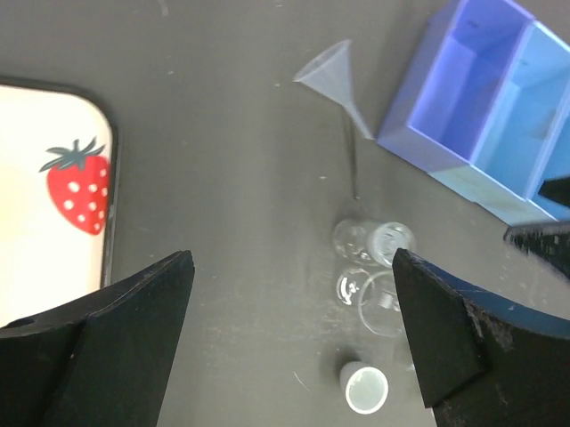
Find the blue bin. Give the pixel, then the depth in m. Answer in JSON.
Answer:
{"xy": [481, 116], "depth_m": 0.345}

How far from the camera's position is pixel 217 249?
34.3 cm

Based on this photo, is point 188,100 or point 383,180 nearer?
point 188,100

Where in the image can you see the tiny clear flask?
(374, 241)

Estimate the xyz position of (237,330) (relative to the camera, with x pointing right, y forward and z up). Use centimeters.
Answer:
(-5.2, 34.7, -11.6)

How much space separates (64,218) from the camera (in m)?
0.309

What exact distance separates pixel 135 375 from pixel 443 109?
0.414 m

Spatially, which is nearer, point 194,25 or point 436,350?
point 436,350

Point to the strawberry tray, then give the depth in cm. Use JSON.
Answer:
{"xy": [53, 187], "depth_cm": 30.7}

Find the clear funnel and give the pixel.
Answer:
(331, 72)

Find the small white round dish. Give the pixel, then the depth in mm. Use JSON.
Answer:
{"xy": [364, 390], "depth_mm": 345}

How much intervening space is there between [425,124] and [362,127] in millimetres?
77

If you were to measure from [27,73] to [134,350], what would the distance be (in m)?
0.326

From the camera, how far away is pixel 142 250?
0.327 meters

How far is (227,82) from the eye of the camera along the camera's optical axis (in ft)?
1.139

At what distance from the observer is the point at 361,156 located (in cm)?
38.0

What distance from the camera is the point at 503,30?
0.365m

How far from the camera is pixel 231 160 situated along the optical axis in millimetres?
347

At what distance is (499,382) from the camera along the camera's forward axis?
0.072 m

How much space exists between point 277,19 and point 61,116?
0.752 ft

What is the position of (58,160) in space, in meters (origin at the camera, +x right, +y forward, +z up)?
(-0.207, 0.307, 0.048)

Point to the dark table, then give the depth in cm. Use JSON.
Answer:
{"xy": [223, 133], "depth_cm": 34.6}
